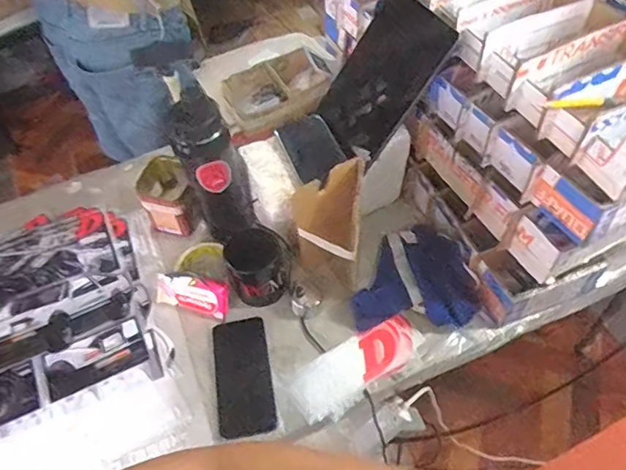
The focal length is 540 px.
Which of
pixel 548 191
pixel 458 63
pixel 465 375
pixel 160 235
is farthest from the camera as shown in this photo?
pixel 465 375

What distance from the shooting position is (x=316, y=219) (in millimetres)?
751

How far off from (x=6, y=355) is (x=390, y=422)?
0.576m

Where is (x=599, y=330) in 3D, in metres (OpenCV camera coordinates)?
(0.754, 0.251, 1.430)

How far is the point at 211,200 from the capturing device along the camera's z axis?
0.886 metres

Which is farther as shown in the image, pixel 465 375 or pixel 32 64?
pixel 32 64

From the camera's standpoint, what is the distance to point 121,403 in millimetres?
750

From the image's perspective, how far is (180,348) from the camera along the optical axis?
0.798m

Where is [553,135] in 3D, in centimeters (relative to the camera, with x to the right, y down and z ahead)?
(28.4, -11.8, 64.1)

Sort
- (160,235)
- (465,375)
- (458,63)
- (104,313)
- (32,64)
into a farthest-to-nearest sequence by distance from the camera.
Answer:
(32,64) → (465,375) → (160,235) → (104,313) → (458,63)

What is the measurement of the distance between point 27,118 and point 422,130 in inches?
92.42

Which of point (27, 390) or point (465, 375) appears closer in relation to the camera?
point (27, 390)

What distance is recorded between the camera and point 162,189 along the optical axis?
939 millimetres

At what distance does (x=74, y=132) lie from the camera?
208.8 cm

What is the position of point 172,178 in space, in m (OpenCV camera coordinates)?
(-0.252, -0.101, 0.973)

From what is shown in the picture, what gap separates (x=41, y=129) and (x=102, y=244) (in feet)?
5.908

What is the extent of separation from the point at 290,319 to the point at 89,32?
685mm

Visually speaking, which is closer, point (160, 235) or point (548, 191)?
point (548, 191)

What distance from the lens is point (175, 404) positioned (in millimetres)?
751

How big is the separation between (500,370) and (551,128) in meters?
1.204

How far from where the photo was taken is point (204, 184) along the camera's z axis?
765 mm

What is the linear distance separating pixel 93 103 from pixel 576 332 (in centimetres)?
144.9

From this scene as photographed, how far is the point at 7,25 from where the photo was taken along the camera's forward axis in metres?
2.123
